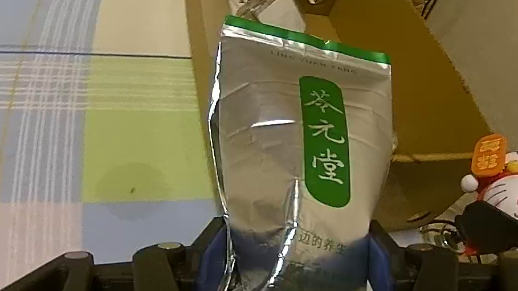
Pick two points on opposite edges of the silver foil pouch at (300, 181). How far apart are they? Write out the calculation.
True span ~ 5.9 cm
Endpoints: (217, 178), (383, 184)
Span in pixels = sqrt((383 - 217)**2 + (184 - 178)**2) = 166 px
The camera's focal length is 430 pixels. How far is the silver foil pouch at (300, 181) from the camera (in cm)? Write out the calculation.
Distance from the camera = focal length * true span / span in pixels = 430 * 5.9 / 166 = 15.3 cm
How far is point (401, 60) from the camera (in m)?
0.462
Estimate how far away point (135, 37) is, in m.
0.448
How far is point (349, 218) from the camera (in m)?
0.136
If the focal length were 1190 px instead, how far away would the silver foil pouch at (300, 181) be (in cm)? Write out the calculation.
Distance from the camera = focal length * true span / span in pixels = 1190 * 5.9 / 166 = 42.3 cm
